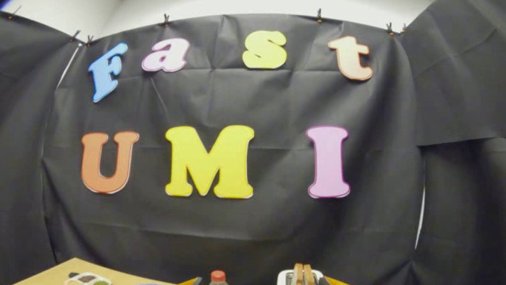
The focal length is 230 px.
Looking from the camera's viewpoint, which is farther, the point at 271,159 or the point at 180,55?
the point at 180,55

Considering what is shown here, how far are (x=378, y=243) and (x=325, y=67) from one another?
3.026ft

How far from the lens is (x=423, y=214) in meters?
0.774

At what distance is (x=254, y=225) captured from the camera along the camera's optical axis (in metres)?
0.790

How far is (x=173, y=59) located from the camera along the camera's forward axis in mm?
964

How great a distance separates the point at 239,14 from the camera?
1.043 m

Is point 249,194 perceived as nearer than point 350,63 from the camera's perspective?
Yes

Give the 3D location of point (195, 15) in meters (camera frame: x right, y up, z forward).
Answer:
(-0.323, 0.831, 1.052)

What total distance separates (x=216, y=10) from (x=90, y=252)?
5.049 feet

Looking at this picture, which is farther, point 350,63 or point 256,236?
point 350,63

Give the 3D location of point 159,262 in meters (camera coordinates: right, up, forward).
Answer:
(-0.391, -0.535, 0.747)

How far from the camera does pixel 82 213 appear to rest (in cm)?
78.1

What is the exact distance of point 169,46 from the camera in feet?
3.253

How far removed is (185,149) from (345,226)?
2.370 ft

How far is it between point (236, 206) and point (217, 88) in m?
0.548

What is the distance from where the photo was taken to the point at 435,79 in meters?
0.751

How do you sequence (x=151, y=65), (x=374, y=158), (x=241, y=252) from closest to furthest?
(x=241, y=252) → (x=374, y=158) → (x=151, y=65)

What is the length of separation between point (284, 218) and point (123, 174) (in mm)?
683

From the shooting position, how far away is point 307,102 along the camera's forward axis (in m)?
0.932

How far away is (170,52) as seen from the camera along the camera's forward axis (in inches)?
38.36

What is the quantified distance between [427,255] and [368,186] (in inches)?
18.79

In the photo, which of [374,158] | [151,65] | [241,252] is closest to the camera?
[241,252]

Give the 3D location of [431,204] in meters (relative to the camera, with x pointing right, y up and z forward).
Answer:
(0.784, -0.271, 0.736)
